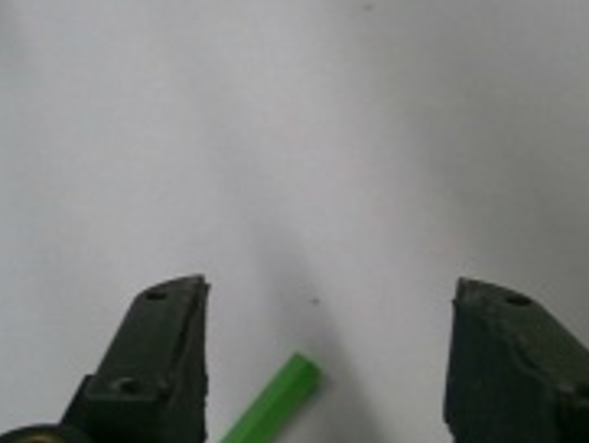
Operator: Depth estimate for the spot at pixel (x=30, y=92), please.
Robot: Somewhere near 16.6 cm.
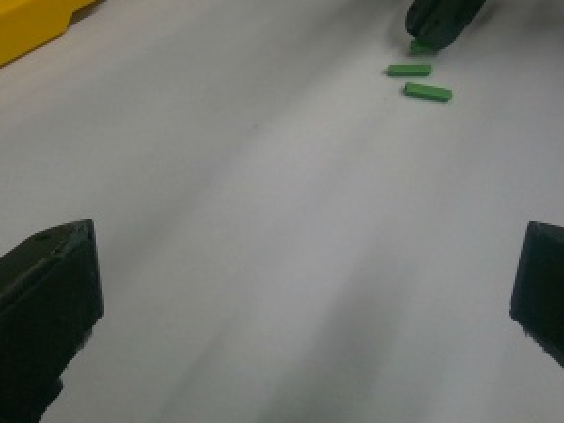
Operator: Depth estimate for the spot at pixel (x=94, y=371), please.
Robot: Somewhere near 12.8 cm.
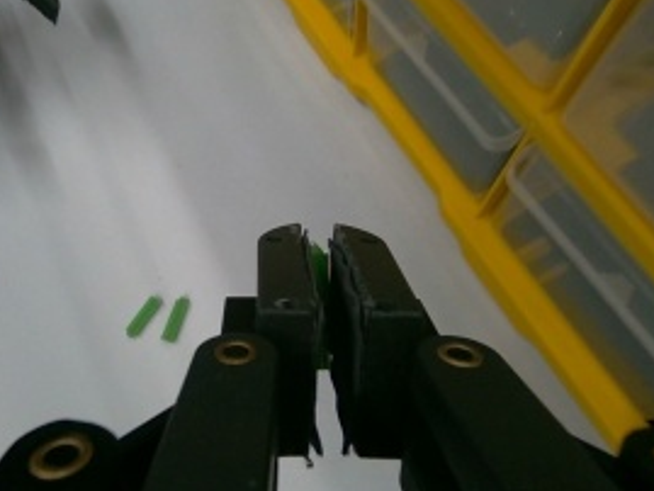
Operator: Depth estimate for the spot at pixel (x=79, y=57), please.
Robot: Somewhere near 35.3 cm.
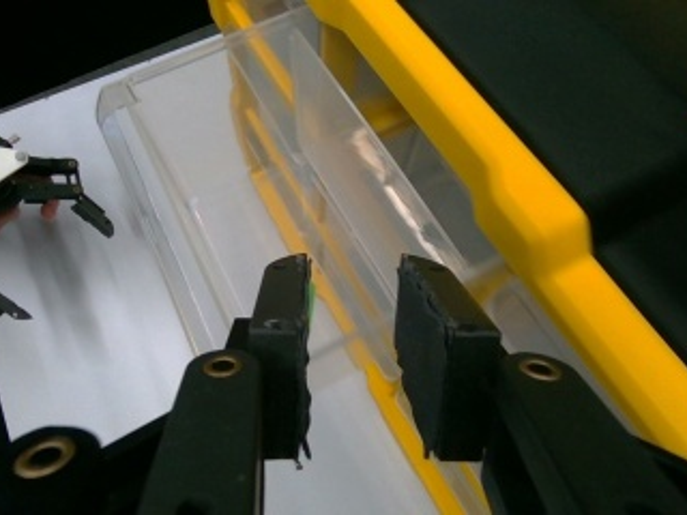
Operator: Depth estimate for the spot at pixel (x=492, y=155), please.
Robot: Somewhere near 12.7 cm.
